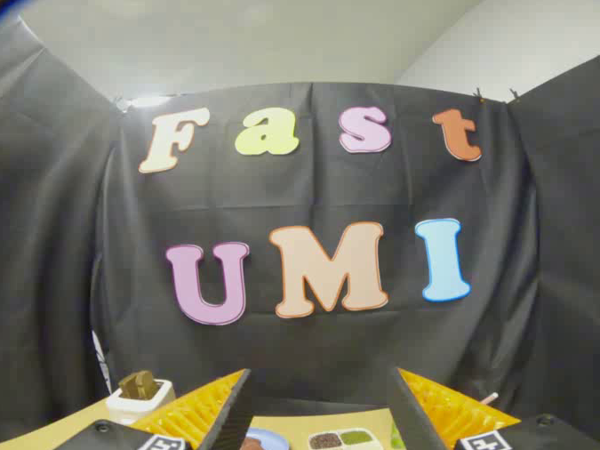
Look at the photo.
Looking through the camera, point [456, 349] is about 71.1 cm away.
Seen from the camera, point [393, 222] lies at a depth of 87.8 cm.
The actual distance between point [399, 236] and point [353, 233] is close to 14.7 cm.
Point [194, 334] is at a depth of 85.6 cm.
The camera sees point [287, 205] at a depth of 92.8 cm.
